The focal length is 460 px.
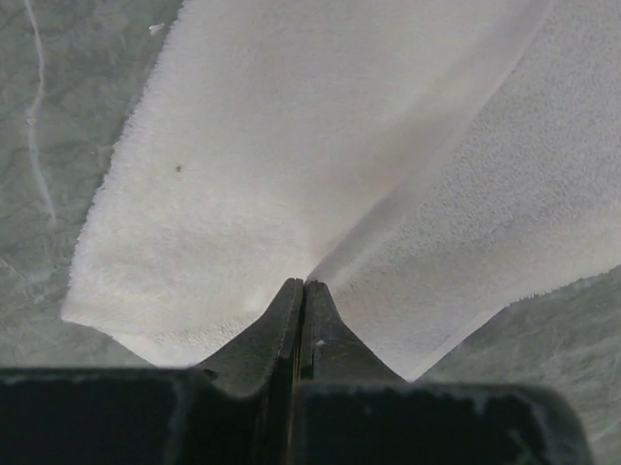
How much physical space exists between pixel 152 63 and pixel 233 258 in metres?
0.07

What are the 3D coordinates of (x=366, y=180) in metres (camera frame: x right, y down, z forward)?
(0.020, -0.019, 0.167)

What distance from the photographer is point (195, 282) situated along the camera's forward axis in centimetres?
18.9

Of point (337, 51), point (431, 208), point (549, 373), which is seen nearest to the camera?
point (337, 51)

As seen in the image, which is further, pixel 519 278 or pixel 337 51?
pixel 519 278

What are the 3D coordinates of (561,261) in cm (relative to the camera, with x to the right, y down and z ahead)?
(10.2, 1.2, 18.4)

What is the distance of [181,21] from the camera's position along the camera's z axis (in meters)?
0.14

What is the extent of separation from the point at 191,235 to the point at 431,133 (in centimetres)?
9.6

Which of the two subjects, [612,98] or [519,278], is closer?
[612,98]

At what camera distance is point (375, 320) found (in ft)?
0.66

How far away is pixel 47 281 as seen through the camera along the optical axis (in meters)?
0.20

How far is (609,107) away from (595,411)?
166 mm

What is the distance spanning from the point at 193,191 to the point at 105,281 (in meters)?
0.06

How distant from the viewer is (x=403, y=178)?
16.7cm

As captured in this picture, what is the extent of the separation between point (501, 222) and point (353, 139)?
67 millimetres

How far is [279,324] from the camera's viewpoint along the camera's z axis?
0.10 m

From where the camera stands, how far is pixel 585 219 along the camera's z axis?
0.17 m

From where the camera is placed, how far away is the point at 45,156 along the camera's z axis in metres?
0.17

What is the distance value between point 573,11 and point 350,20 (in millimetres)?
68

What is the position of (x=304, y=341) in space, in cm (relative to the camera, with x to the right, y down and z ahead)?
(-0.1, 2.2, 9.5)

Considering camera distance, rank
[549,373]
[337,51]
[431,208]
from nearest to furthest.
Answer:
[337,51] → [431,208] → [549,373]

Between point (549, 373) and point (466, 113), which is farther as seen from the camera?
point (549, 373)

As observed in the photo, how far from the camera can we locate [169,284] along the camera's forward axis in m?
0.19
